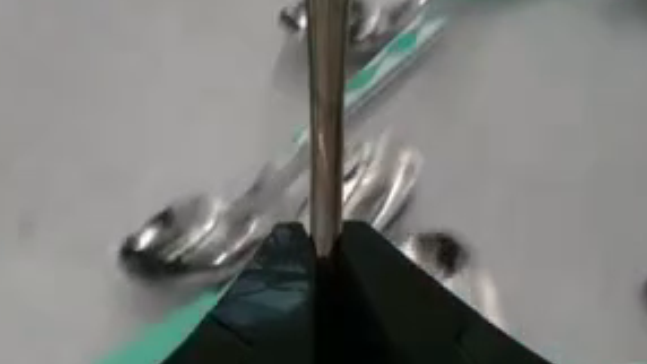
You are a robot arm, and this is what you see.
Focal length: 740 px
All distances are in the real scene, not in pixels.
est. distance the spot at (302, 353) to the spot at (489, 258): 190 millimeters.
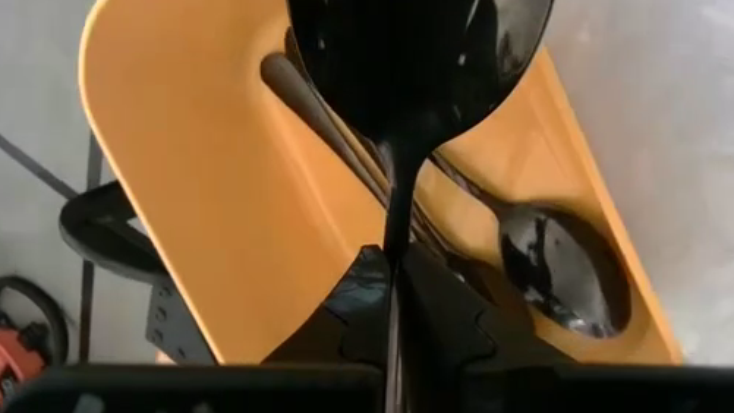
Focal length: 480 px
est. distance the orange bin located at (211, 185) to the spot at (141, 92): 43 millimeters.
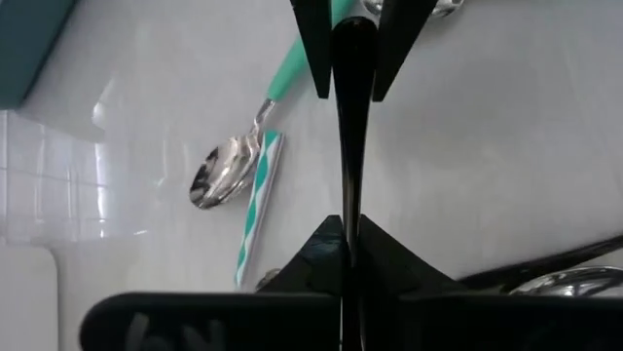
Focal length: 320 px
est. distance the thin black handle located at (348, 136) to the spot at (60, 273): 291 millimeters.
